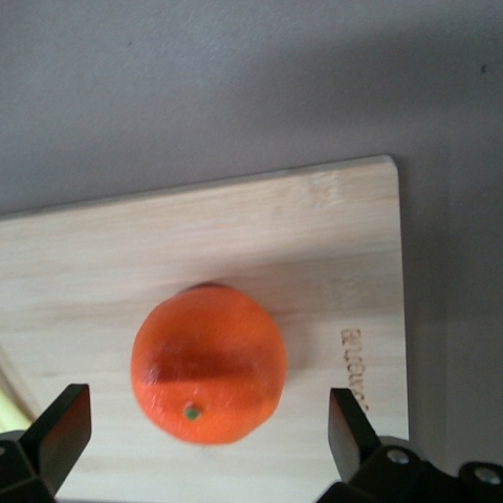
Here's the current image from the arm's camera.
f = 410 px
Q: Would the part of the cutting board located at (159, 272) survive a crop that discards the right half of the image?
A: Yes
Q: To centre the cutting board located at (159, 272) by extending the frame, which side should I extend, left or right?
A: Left
